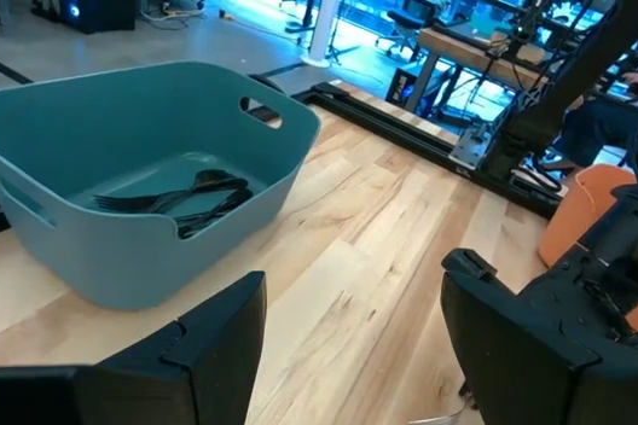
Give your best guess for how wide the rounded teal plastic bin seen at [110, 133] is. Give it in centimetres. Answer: Approximately 27.1 cm.
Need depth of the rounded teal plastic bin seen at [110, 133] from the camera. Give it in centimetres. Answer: Around 38.8 cm.
